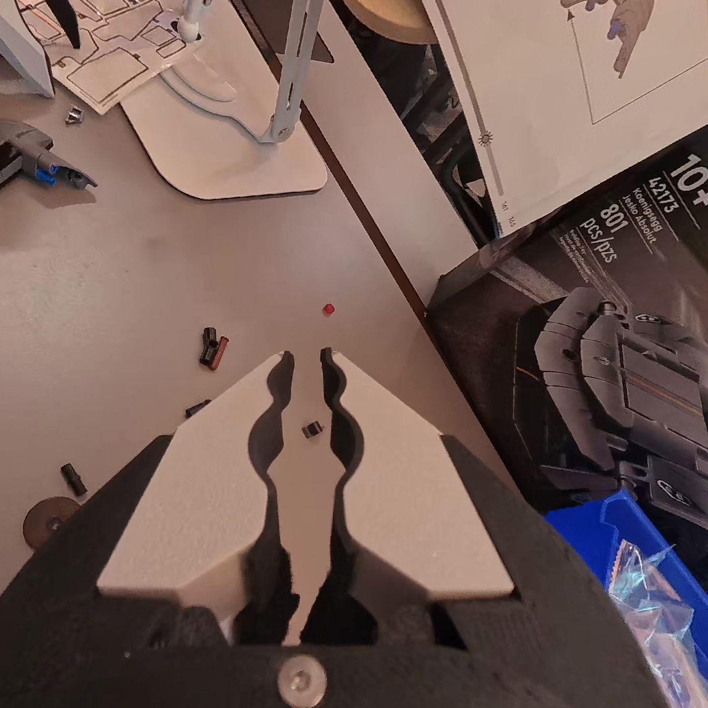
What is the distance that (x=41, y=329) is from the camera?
20.1 cm

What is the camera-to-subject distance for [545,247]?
13.09 inches

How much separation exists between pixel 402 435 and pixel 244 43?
45.2cm

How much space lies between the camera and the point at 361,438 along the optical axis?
9.4 cm

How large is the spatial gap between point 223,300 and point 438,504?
9.28 inches

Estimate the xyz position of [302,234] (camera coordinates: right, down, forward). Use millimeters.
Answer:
(-46, -97, 356)

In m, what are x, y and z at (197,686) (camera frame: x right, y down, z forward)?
(-0.018, 0.039, 0.043)

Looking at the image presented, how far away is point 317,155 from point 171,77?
0.446ft

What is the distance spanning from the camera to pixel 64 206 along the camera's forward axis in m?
0.24

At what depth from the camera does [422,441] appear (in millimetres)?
94

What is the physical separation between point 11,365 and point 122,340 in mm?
55

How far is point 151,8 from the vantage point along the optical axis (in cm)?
34.6

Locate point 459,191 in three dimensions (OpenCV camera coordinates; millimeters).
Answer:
(288, -449, 1278)

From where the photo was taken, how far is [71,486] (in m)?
0.18

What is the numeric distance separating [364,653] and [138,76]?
1.241ft

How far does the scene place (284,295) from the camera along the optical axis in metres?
0.32

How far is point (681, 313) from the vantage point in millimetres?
291
